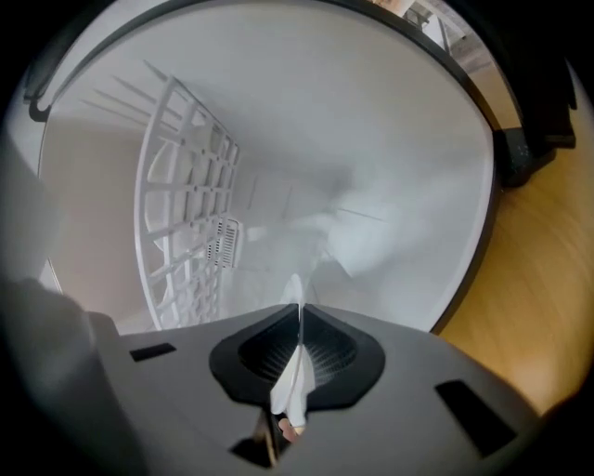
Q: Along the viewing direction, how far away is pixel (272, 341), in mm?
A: 72 mm.
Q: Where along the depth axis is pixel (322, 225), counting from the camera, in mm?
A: 228 mm.
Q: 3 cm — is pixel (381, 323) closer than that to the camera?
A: No.
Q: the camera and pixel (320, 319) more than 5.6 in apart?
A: No.
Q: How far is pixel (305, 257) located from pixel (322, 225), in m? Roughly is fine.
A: 0.06 m.
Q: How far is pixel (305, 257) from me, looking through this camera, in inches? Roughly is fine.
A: 10 in.
